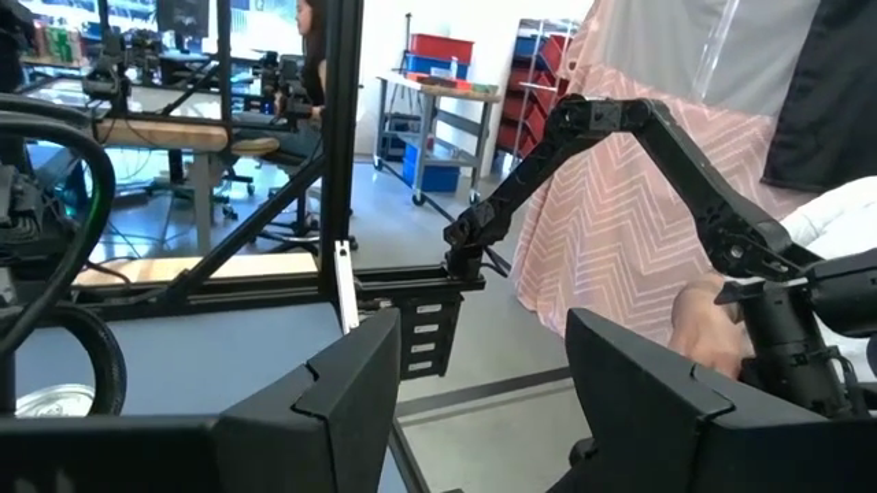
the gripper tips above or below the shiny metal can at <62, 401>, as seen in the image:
Above.
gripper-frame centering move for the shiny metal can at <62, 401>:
Left by 279 mm, then down by 151 mm.
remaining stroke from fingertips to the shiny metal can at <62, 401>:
157 mm.
